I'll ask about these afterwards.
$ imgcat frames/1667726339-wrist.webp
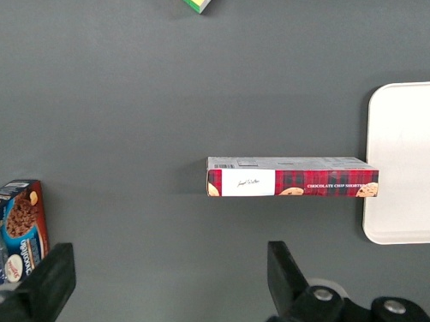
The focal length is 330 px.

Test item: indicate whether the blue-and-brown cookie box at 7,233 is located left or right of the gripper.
Left!
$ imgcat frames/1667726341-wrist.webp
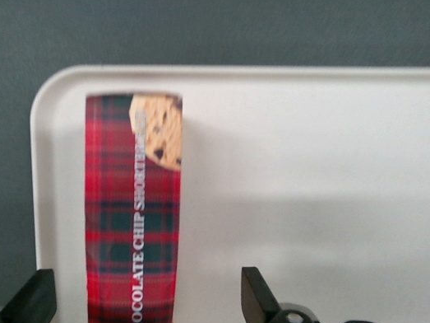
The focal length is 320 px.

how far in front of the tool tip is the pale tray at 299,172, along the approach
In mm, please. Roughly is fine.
Around 54 mm to go.
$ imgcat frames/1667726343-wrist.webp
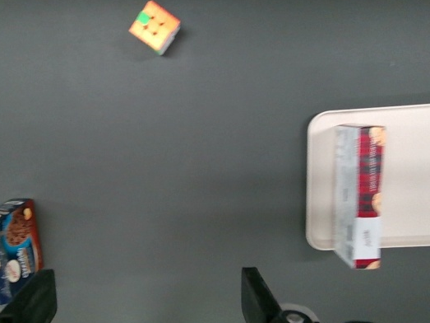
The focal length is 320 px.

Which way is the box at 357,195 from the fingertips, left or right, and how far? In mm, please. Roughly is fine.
306 mm to the right, approximately.
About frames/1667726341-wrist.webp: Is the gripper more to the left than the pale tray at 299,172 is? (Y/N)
Y.
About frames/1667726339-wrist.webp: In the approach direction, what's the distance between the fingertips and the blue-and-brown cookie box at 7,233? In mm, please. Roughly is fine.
270 mm in the pointing direction.
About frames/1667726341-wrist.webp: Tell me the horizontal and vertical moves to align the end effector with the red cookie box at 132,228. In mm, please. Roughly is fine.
0 mm to the left and 42 mm up, then it's aligned.
